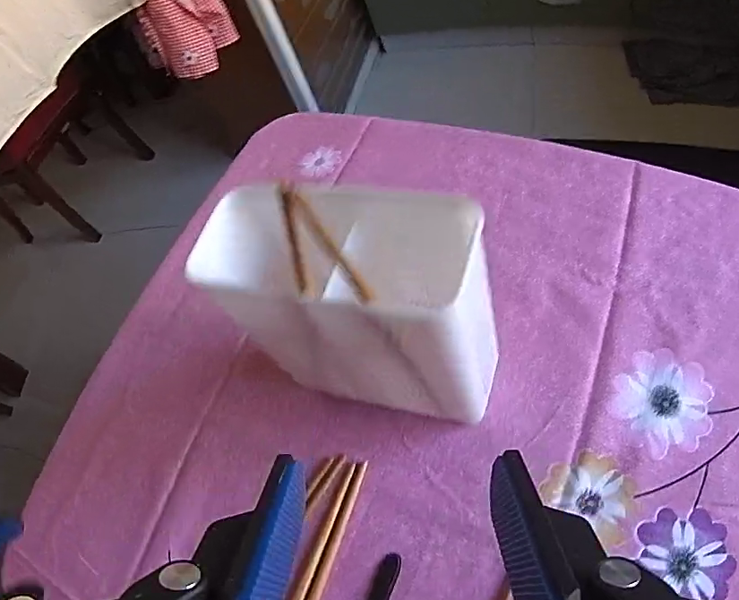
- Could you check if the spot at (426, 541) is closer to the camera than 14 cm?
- nope
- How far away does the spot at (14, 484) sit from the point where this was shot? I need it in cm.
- 133.4 cm from the camera.
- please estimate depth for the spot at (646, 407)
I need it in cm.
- Depth: 32.3 cm.
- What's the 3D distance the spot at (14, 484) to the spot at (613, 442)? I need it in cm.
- Close to 164.8 cm.
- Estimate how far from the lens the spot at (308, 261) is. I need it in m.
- That's 0.265 m.
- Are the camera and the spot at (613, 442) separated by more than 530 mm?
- nope
